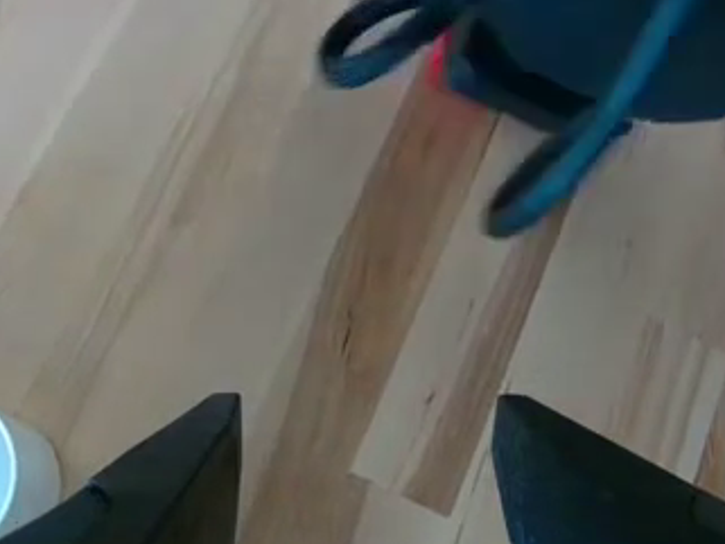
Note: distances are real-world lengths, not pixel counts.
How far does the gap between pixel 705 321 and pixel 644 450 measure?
6.5 centimetres

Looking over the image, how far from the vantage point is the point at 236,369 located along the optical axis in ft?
0.984

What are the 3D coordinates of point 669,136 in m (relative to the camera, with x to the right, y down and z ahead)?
(0.142, -0.063, 0.354)

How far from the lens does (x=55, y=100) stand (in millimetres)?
325

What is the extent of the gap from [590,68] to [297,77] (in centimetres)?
19.9

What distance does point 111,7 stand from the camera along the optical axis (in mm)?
341

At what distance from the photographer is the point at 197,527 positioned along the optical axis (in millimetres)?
73

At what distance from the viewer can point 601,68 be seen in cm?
16.3

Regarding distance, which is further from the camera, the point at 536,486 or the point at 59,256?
the point at 59,256

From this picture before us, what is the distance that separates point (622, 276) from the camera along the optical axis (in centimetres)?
33.1

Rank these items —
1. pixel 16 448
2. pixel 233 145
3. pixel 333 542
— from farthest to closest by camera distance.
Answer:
pixel 233 145
pixel 333 542
pixel 16 448

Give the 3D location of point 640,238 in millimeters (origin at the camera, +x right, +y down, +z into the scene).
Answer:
(123, -15, 337)

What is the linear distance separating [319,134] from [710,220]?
181 mm

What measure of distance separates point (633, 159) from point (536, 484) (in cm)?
28.7

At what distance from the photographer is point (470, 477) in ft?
0.977

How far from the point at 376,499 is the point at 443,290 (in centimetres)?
9.3

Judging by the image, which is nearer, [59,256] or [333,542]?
[333,542]

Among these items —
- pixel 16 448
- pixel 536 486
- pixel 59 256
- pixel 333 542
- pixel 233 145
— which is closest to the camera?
pixel 536 486

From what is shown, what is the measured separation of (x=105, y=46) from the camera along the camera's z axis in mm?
335

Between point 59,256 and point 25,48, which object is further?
point 25,48

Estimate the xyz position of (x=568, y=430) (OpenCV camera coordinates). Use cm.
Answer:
(2.6, 2.0, 9.4)

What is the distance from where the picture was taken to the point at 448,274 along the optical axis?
12.68 inches

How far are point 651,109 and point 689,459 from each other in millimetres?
197
